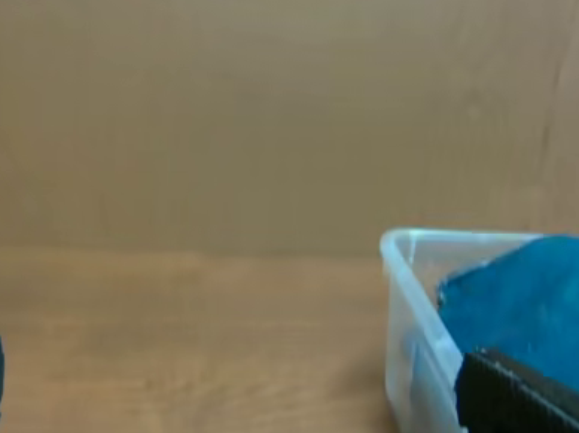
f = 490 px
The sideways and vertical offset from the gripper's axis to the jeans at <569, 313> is 20.6 cm right and 12.4 cm down.
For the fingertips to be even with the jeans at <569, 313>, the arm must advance 16.3 cm.
